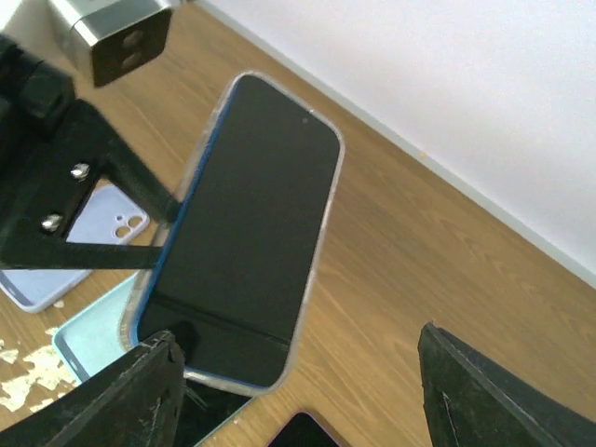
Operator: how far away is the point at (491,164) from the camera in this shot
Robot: around 17.9 inches
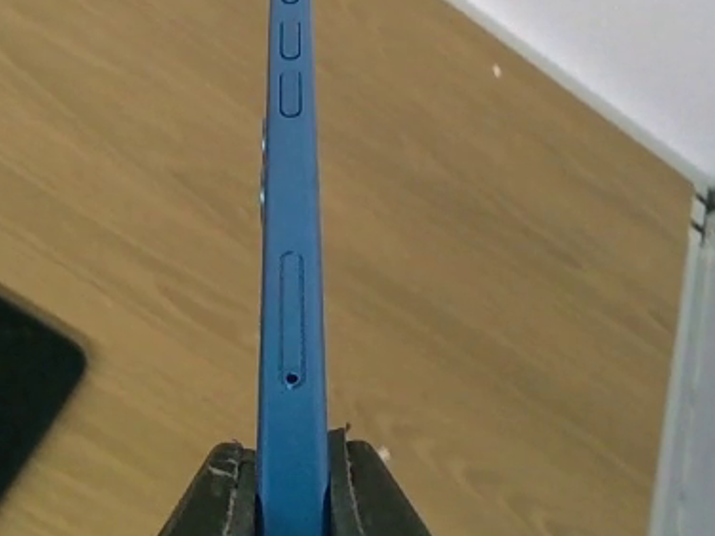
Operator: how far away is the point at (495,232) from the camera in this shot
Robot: around 17.9 inches
